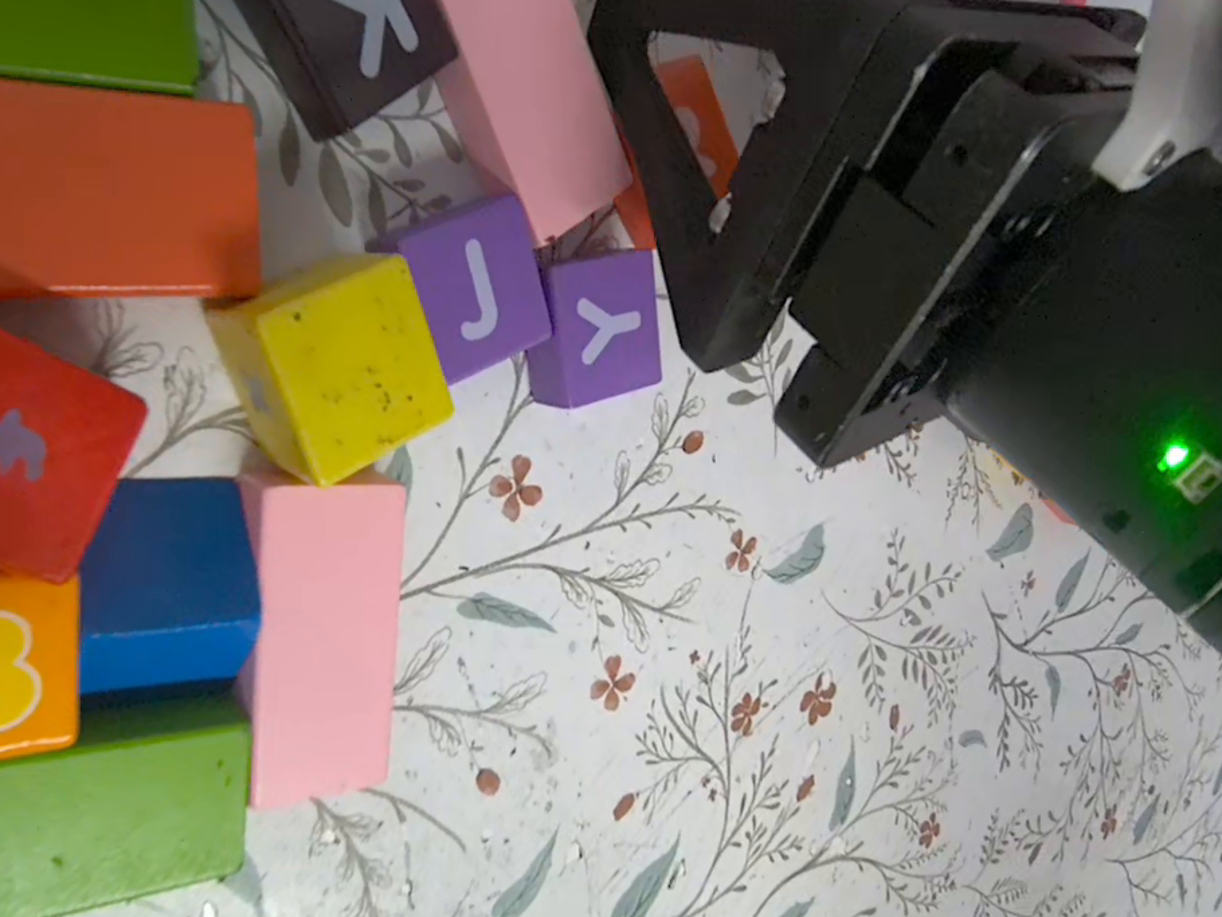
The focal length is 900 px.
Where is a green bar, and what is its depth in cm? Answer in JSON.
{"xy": [109, 821], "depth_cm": 15.7}
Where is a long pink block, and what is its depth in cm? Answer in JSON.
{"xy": [521, 89], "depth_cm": 18.0}
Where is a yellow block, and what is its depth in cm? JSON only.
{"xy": [324, 345], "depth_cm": 15.2}
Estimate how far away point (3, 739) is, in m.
0.143
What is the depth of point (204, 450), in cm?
17.1
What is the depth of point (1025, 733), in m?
0.396
